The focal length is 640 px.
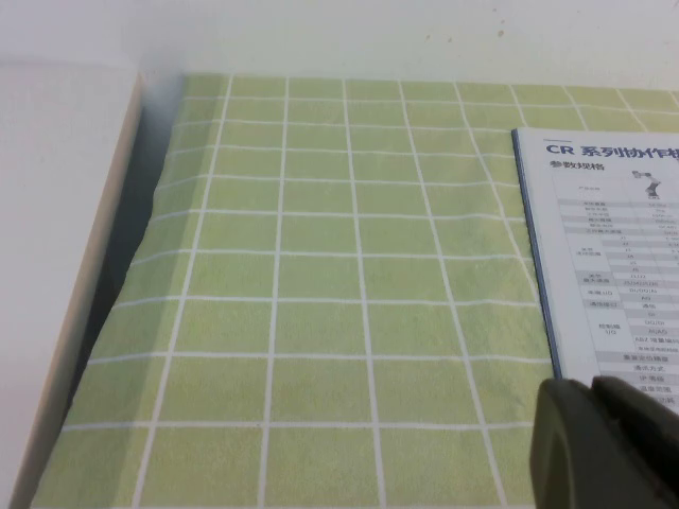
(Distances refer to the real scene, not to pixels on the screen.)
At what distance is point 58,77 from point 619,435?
1.870 ft

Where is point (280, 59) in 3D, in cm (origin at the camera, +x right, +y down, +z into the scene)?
(-4.9, -18.1, 57.2)

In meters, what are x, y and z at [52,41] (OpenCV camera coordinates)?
(-0.242, -0.190, 0.553)

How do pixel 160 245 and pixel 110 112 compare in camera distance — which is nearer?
pixel 160 245

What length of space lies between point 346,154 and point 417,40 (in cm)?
15.3

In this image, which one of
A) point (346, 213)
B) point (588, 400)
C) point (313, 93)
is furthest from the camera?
point (313, 93)

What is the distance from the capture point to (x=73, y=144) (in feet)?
1.553

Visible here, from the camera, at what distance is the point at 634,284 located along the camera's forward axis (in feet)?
1.267

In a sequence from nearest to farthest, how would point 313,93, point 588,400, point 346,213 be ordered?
1. point 588,400
2. point 346,213
3. point 313,93

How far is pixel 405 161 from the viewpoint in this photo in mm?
481

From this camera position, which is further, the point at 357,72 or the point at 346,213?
the point at 357,72

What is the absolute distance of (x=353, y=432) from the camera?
0.293m

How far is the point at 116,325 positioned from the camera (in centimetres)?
33.6

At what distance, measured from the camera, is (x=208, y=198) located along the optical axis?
42.8 centimetres

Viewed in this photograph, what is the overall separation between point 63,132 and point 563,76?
0.436 meters

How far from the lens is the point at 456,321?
353mm

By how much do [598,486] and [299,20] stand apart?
0.531m

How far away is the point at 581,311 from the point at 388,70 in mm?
311

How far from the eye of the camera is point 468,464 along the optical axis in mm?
284

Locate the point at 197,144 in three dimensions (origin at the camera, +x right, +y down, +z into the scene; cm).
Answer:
(-10.3, -8.9, 48.2)

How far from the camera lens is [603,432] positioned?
0.292ft

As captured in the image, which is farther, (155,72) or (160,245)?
(155,72)

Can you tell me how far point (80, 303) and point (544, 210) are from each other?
304mm
